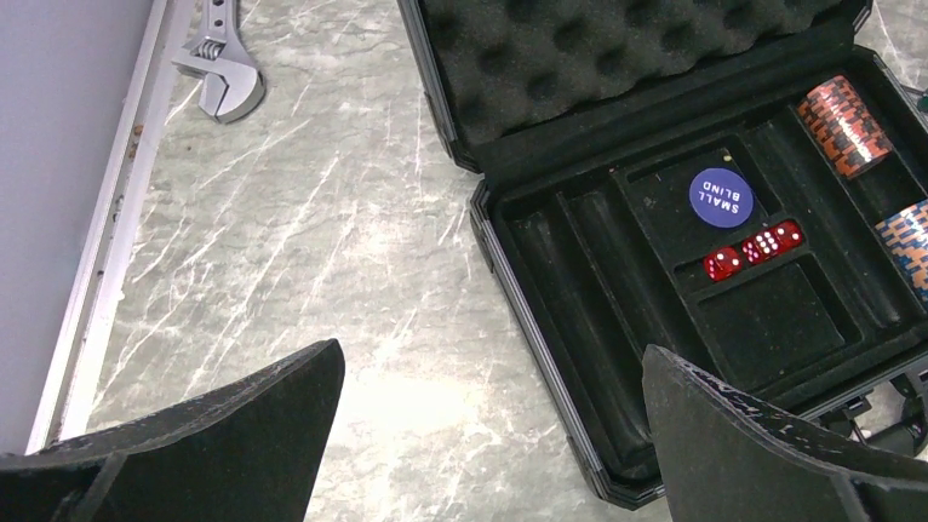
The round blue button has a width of 0.047 metres.
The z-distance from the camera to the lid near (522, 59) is 0.312 metres.
